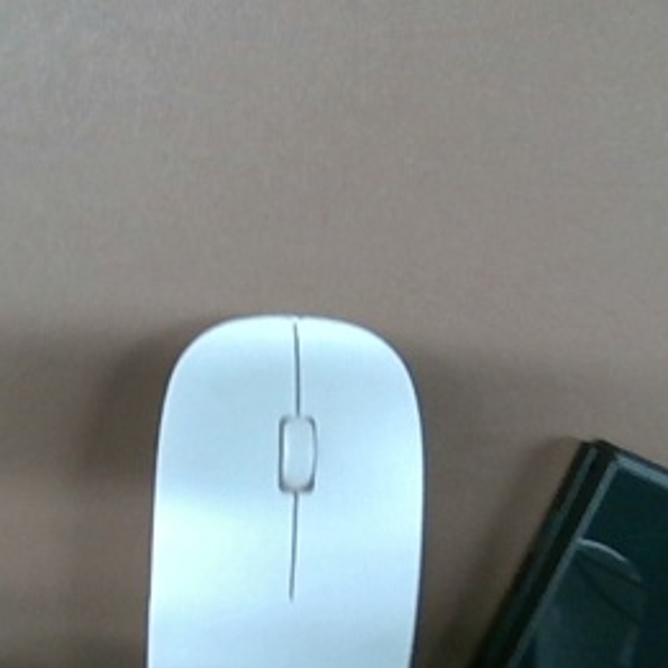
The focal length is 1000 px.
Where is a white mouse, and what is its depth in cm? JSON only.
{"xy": [287, 556], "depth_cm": 21.2}
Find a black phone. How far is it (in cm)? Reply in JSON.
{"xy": [646, 633], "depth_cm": 24.2}
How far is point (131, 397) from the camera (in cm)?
22.1
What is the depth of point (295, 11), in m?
0.21
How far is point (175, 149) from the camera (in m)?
0.21
